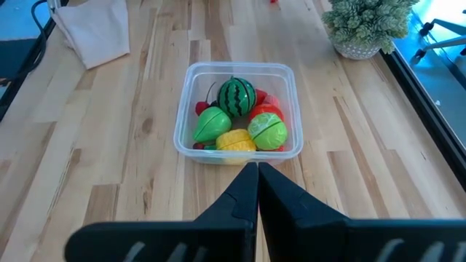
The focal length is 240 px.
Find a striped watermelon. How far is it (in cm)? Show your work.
Location: (237, 94)
Endpoints: (223, 84), (250, 109)
Span in the image = √((250 − 223)² + (109 − 84)²) = 37 px
Actual span ≈ 6.1 cm
Distance from the camera = focal length × actual span ÷ span in the image = 240 × 6.1 ÷ 37 = 39.6 cm
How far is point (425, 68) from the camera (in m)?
1.770
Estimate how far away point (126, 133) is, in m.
0.389
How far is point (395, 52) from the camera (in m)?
0.477
